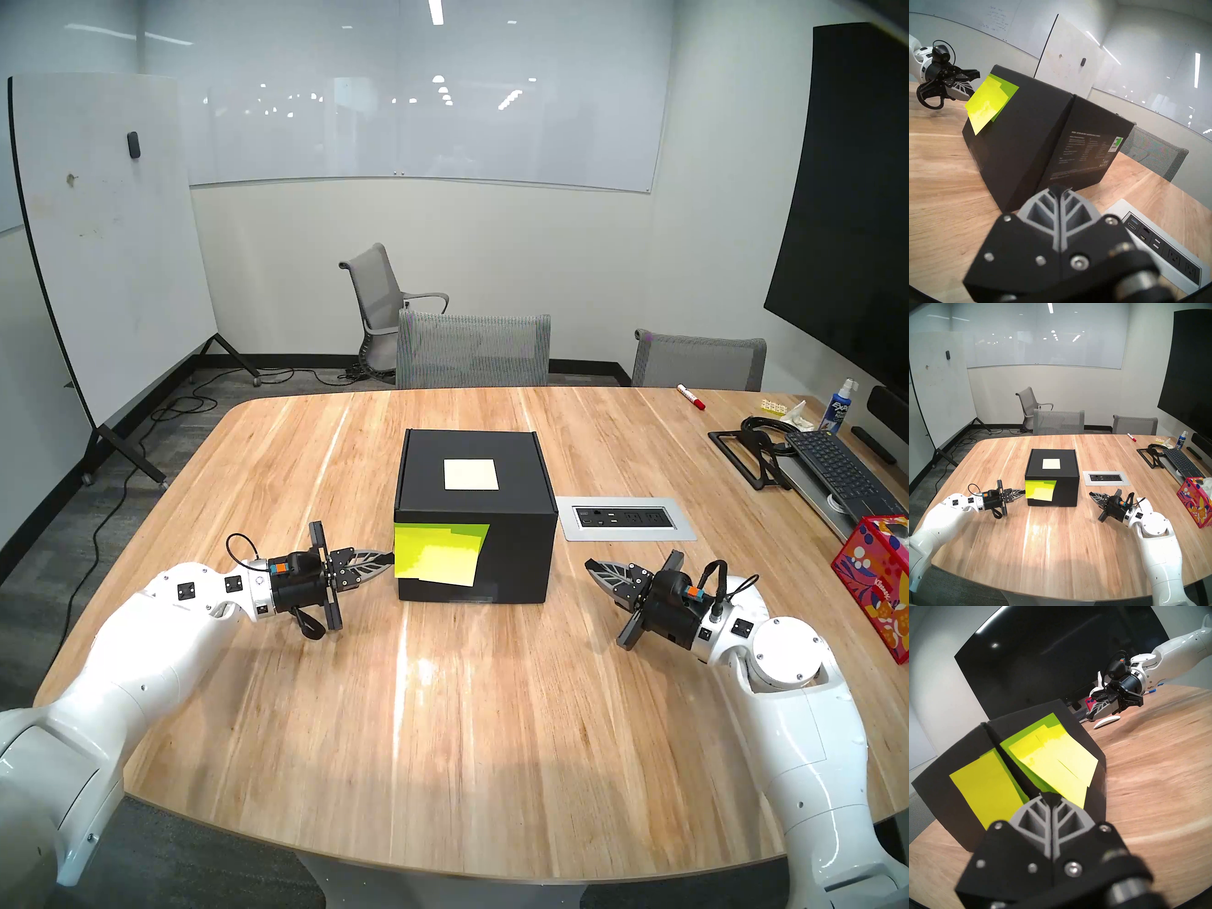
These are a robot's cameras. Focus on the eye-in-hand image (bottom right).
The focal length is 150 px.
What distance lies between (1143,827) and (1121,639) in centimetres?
120.4

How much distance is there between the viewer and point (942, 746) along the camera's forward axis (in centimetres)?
198.7

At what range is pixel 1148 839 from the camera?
4.98 inches

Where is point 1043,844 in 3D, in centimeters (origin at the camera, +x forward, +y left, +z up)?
(6.7, 0.8, -4.1)

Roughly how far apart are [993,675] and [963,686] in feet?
1.825

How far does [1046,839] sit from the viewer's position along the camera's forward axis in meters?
0.070

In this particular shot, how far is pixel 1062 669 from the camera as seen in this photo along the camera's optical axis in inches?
42.56

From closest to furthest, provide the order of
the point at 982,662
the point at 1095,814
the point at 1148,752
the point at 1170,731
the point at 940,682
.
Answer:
the point at 1095,814 < the point at 1148,752 < the point at 1170,731 < the point at 982,662 < the point at 940,682

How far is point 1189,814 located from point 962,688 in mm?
2011

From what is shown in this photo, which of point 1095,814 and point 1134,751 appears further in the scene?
point 1134,751

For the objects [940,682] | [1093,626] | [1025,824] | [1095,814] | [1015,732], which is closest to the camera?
[1025,824]

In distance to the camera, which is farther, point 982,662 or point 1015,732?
point 982,662

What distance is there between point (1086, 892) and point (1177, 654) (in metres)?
0.522

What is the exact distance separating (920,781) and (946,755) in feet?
0.317

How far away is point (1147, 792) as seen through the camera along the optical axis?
18.0 cm

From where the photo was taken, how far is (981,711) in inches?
60.94

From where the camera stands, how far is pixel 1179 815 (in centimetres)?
12.9

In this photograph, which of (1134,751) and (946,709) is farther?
(946,709)

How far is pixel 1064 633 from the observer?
96.5cm

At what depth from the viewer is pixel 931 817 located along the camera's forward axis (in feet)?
1.962

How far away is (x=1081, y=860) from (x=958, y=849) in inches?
12.71

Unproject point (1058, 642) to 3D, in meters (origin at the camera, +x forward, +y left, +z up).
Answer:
(1.003, 0.006, 0.844)

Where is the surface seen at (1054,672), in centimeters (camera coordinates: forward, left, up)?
(110.6, 4.1, 65.5)
